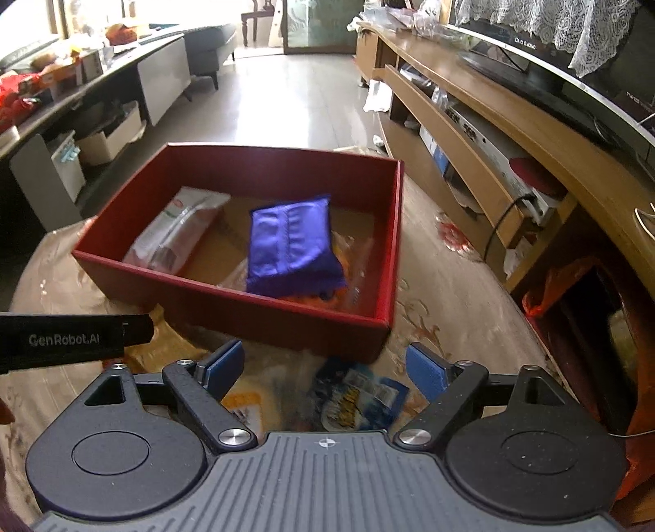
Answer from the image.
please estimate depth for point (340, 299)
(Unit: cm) 23 centimeters.
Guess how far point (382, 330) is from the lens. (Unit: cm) 18 centimeters.
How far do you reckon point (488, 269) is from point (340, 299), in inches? 7 inches.
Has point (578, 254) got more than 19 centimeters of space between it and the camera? Yes.
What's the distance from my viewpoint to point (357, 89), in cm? 143 centimeters.
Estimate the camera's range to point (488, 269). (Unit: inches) 11 inches.
